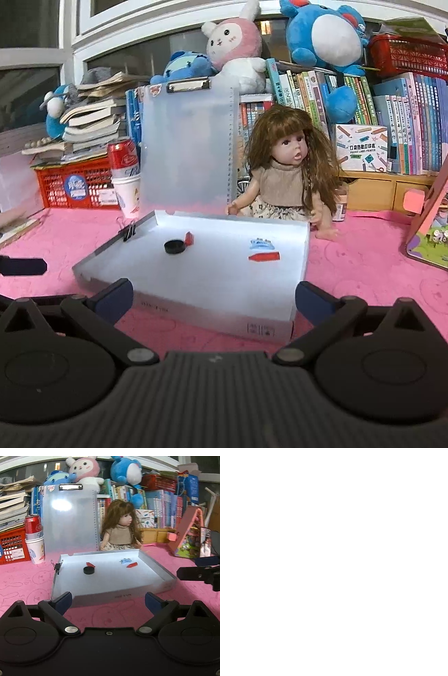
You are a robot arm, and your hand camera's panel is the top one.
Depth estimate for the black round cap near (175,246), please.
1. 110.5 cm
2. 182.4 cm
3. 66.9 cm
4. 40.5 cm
4
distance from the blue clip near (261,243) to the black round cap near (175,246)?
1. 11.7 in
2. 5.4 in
2
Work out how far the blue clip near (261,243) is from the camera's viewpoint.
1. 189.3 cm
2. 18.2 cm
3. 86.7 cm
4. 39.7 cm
4
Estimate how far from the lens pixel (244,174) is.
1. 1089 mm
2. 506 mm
2
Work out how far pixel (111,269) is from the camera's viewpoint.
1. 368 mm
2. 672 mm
1
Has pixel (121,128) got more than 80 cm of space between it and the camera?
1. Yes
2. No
2
